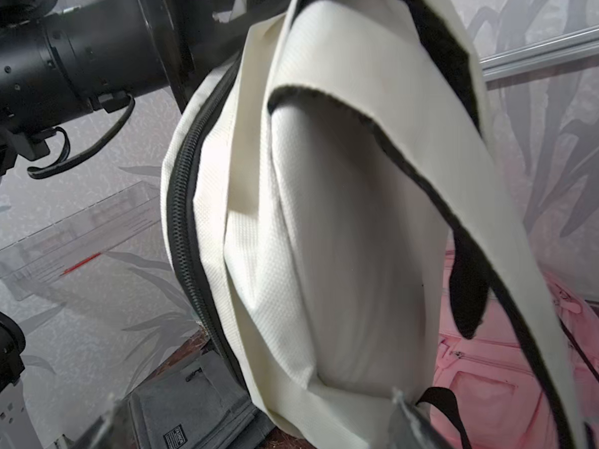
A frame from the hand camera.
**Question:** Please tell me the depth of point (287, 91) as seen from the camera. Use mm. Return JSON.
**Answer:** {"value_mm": 77}

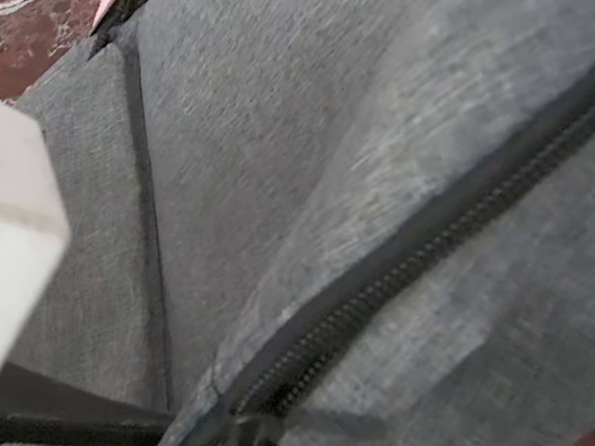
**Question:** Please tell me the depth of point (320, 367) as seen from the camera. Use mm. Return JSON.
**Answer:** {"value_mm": 119}

